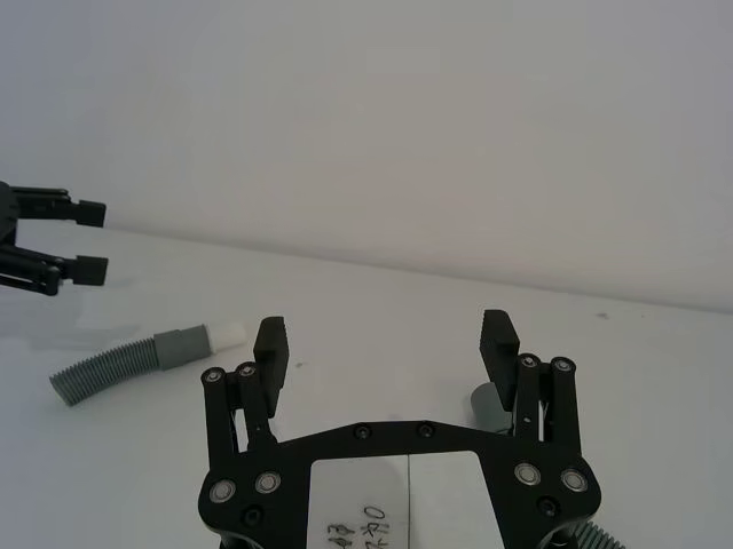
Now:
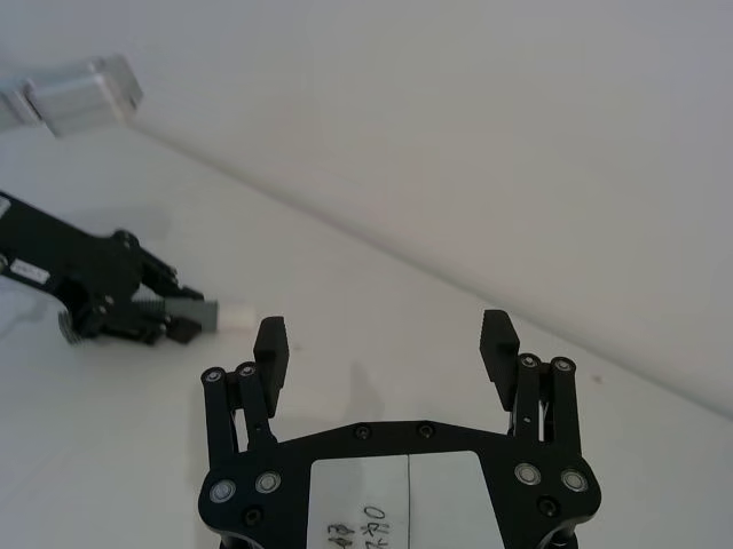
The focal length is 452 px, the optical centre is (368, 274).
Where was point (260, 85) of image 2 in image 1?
[192, 145]
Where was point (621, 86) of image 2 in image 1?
[505, 41]
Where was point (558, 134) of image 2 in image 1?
[469, 101]
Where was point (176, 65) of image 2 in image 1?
[109, 152]
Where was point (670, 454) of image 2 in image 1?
[679, 364]
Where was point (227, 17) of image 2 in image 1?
[147, 92]
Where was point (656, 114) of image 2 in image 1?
[543, 56]
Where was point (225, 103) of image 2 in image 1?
[163, 173]
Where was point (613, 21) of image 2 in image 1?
out of view
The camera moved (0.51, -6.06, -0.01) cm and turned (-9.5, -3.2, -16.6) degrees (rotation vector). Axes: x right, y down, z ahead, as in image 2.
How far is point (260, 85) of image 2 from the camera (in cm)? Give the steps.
Match in image 1: (192, 145)
Lens distortion: small
With the camera's turn undone = (192, 145) rotated by (9.5, 3.2, 16.6) degrees = (266, 18)
Disparity in y = 18 − 85 = -67 px
Pixels from centre = 18 − 274 = -256 px
Depth = (focal length × move down − pixels from centre × move ahead) ÷ disparity = (452 × (-6.06) − (-256) × (-0.01)) ÷ (-67) = (-2739.12 − 2.56) ÷ (-67) = -2741.68 ÷ (-67) = 40.9 cm
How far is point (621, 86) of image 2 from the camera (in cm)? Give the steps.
Match in image 1: (505, 41)
Lens distortion: small
With the camera's turn undone = (505, 41) rotated by (9.5, 3.2, 16.6) degrees = (629, -8)
Disparity in y = -8 − 86 = -94 px
Pixels from centre = -8 − 274 = -282 px
Depth = (focal length × move down − pixels from centre × move ahead) ÷ disparity = (452 × (-6.06) − (-282) × (-0.01)) ÷ (-94) = (-2739.12 − 2.82) ÷ (-94) = -2741.94 ÷ (-94) = 29.2 cm
